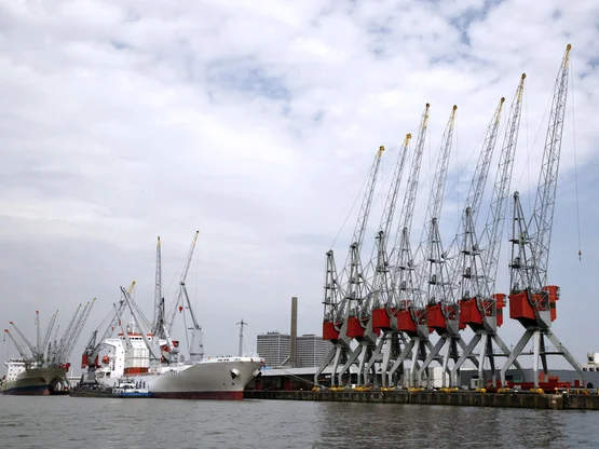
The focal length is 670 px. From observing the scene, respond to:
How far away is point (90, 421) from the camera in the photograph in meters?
67.3

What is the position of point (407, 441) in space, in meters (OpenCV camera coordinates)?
(7.72, 15.50, 47.93)

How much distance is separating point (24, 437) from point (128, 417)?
23.6 meters

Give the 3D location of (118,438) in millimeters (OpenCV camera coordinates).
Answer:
(-13560, 15984, 50409)

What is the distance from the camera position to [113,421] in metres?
67.2

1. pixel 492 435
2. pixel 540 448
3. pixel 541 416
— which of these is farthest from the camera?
pixel 541 416

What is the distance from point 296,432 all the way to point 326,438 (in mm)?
6416

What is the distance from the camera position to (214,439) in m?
50.0

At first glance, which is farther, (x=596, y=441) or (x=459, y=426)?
(x=459, y=426)

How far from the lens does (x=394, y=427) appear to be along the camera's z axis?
59368 mm

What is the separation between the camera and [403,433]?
54.4m

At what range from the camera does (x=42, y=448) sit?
4347 centimetres

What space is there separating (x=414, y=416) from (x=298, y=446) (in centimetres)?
3302

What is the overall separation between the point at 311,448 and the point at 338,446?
1914 mm

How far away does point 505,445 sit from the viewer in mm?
46677

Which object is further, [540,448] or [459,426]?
[459,426]

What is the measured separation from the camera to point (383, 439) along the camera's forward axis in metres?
49.3

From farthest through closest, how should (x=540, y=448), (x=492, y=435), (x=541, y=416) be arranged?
(x=541, y=416) → (x=492, y=435) → (x=540, y=448)

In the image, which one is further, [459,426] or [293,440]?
[459,426]

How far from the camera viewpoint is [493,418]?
72052mm

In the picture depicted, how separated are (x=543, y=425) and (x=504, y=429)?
567 centimetres

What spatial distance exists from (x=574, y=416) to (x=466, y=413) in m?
11.9

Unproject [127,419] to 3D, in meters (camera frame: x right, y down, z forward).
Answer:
(-17.85, 20.21, 70.08)
